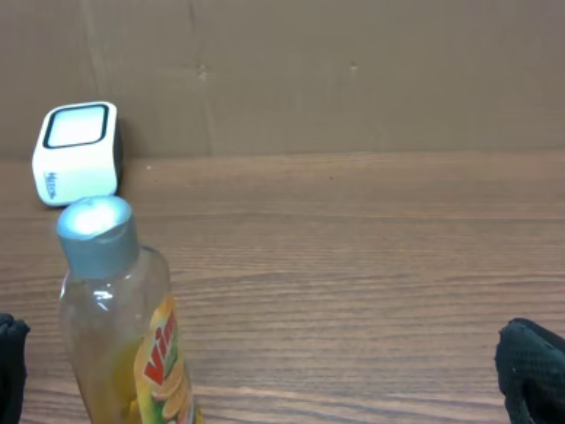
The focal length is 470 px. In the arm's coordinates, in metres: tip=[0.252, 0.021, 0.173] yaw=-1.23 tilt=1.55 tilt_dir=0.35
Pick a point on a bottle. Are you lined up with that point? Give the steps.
Bottle: at (120, 328)
Going straight down, the gripper lands: below the image
Error right in the image ≈ -0.071 m
Error up in the image ≈ 0.080 m
Image right, in the arm's axes = (cos(yaw), sin(yaw)) = (cos(-1.23), sin(-1.23)) = (0.334, -0.942)
Image up, in the arm's axes = (-sin(yaw), cos(yaw)) = (0.942, 0.334)
Move = error right × image right + error up × image up = -0.071 × (0.334, -0.942) + 0.080 × (0.942, 0.334) = (0.052, 0.094) m
Target = tip + move = (0.252, 0.021) + (0.052, 0.094) = (0.304, 0.115) m
Distance to move = √(0.052² + 0.094²) = 0.107 m
Lined up (within 0.02 m)? 0.107 ≥ 0.02, so no
